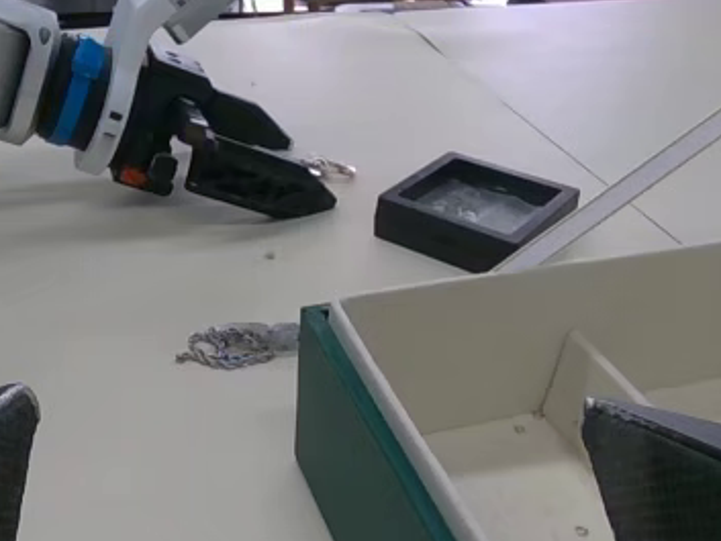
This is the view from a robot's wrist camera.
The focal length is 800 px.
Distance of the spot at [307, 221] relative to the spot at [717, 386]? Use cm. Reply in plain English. Just about 18.7 cm.
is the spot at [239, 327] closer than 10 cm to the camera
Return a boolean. false
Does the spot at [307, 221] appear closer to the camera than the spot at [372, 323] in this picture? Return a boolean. false
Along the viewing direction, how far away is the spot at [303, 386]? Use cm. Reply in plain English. The depth is 22.7 cm.
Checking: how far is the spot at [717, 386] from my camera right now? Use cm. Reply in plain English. Somewhere near 28.2 cm.
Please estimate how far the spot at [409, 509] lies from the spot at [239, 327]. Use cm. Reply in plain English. Best guess: 15.0 cm.
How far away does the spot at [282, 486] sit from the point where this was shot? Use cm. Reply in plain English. Maybe 23.6 cm.
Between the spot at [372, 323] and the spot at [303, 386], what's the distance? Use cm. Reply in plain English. Looks like 2.7 cm.
